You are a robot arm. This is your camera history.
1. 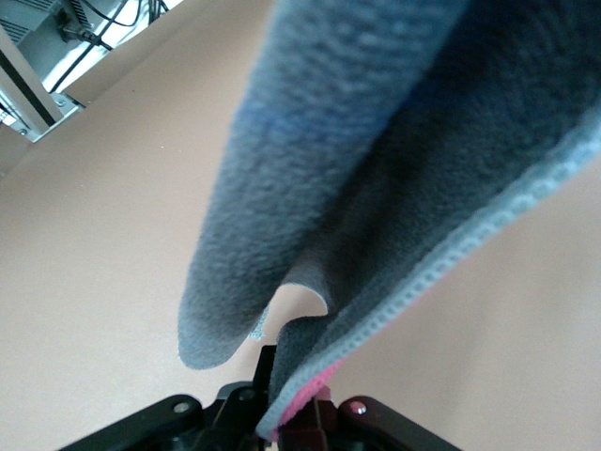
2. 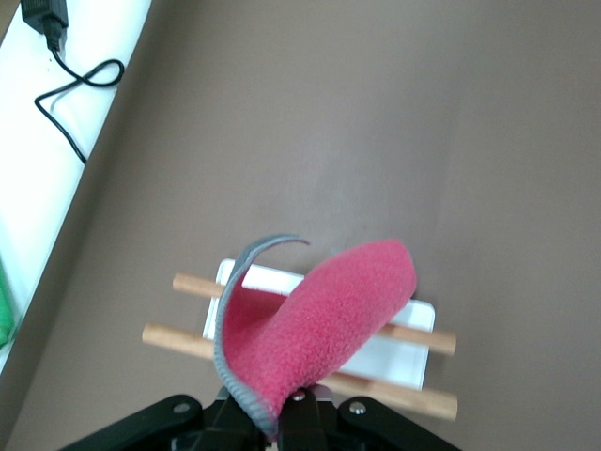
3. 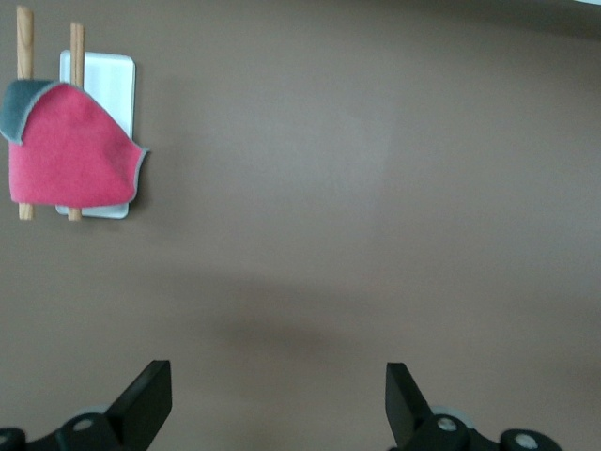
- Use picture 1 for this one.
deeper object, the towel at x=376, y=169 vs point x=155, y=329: Point x=155, y=329.
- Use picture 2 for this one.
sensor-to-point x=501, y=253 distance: 378 mm.
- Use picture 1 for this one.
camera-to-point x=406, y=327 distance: 444 mm.
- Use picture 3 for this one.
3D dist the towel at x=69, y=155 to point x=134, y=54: 198 mm.
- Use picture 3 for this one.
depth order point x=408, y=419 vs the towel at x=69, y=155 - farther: The towel at x=69, y=155.
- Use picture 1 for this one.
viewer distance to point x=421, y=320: 450 mm.
